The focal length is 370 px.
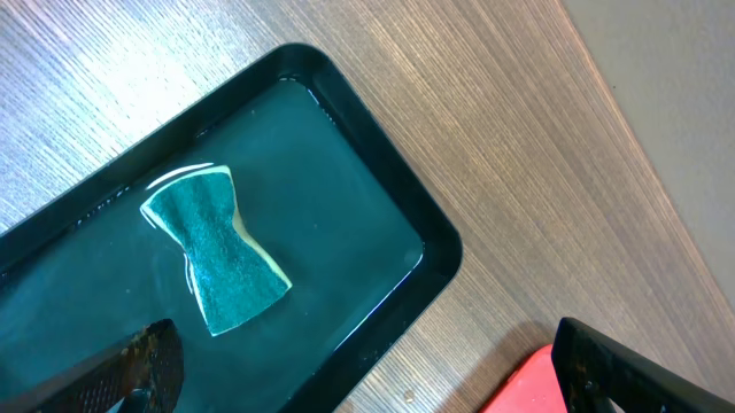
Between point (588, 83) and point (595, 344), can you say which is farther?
point (588, 83)

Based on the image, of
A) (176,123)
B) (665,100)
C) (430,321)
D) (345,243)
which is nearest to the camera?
(176,123)

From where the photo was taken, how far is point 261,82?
0.237 metres

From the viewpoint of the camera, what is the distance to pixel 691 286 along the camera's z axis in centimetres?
44.0

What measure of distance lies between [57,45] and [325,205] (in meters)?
0.180

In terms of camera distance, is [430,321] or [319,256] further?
[430,321]

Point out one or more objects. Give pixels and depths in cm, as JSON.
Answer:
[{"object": "teal sponge", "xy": [219, 246], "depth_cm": 21.3}]

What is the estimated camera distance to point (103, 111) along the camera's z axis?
0.710 feet

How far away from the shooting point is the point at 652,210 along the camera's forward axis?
0.416 metres

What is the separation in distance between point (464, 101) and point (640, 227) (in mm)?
260

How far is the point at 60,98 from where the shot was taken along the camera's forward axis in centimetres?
20.9

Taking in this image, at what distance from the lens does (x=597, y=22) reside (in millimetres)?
354

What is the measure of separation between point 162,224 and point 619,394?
8.16 inches

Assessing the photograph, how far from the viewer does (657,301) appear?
0.414 meters

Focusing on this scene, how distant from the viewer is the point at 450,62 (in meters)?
0.315

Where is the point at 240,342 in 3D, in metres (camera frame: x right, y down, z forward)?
(-0.083, 0.087, 0.241)

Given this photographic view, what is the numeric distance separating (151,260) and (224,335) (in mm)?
65

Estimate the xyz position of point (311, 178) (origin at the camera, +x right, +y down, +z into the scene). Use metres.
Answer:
(-0.040, -0.021, 0.262)
